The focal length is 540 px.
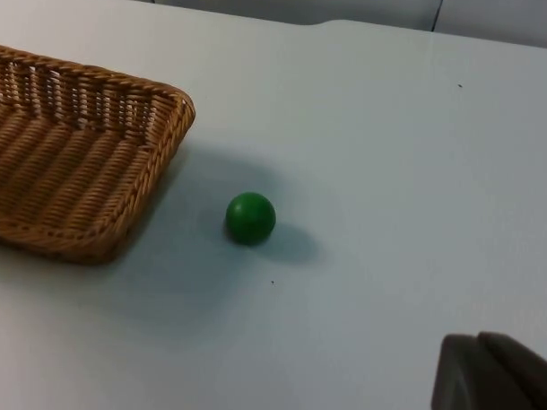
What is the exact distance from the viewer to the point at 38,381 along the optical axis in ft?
1.30

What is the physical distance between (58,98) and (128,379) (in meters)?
0.31

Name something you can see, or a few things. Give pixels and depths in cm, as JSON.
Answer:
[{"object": "ball", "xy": [250, 216], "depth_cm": 47.1}]

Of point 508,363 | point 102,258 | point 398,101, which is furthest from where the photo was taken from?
point 398,101

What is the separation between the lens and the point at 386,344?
43.6cm

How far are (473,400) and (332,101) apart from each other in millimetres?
575

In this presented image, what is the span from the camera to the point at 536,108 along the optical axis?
26.03 inches

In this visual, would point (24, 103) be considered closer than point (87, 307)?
No

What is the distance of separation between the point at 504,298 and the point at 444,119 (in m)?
0.24

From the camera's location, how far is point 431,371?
0.42 m

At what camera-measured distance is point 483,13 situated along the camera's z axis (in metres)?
0.75

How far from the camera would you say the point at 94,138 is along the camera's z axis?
56.5 centimetres

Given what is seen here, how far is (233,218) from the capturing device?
0.48 meters

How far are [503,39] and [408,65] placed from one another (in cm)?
17.0

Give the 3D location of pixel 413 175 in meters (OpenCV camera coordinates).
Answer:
(0.145, -0.031, 0.570)

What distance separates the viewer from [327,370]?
0.42m

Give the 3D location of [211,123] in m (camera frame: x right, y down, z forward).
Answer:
(-0.069, -0.090, 0.607)

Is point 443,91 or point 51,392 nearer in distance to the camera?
point 51,392
